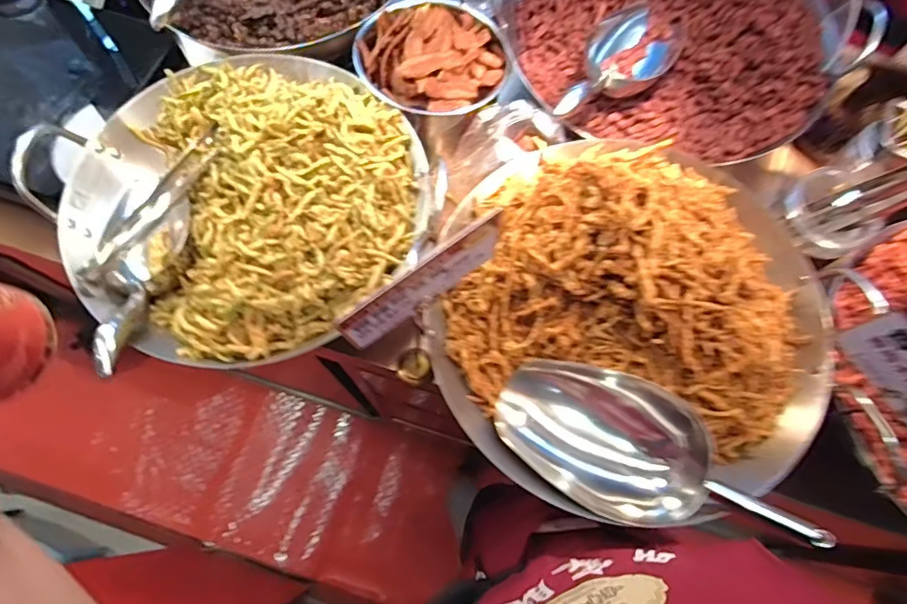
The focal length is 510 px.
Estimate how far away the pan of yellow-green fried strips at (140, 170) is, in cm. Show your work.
Endpoints: (17, 193), (434, 193)
Physical size: about 47.2 cm
Apparent size = 434 - 17 = 417 px
Distance from the camera = focal length * physical size / apparent size = 510 * 47.2 / 417 = 57.7 cm
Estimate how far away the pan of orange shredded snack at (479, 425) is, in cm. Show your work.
Endpoints: (421, 322), (831, 322)
Physical size: about 40.7 cm
Apparent size = 831 - 421 = 410 px
Distance from the camera = focal length * physical size / apparent size = 510 * 40.7 / 410 = 50.6 cm
